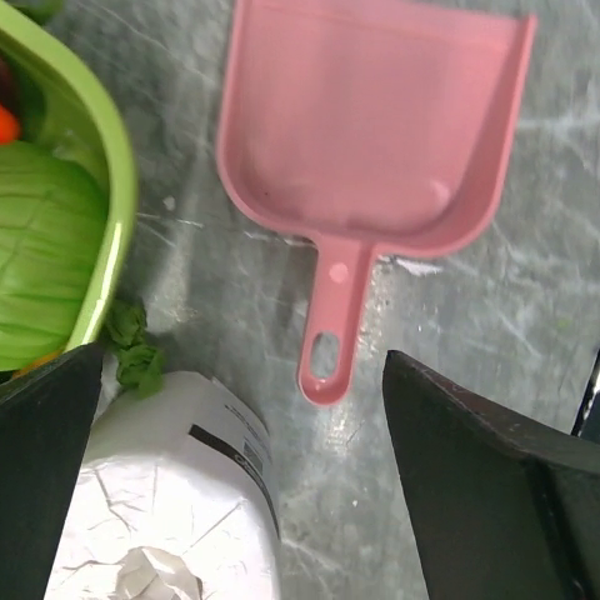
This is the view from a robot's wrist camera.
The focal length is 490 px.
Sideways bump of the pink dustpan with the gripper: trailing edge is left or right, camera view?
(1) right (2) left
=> 2
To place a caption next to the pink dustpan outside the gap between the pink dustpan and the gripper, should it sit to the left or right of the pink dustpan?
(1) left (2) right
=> 2
